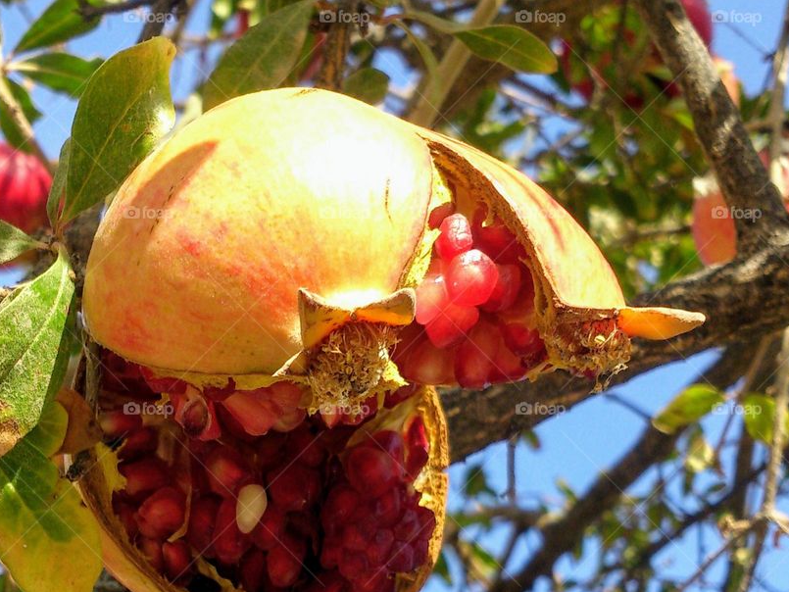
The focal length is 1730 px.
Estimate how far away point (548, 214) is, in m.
0.359
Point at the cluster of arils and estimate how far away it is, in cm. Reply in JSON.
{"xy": [270, 492], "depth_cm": 40.7}
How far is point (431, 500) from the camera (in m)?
0.426
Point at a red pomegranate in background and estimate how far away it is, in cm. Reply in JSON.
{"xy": [606, 59], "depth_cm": 72.5}
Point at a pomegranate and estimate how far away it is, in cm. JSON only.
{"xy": [311, 364], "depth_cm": 33.9}
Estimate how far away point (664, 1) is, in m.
0.473
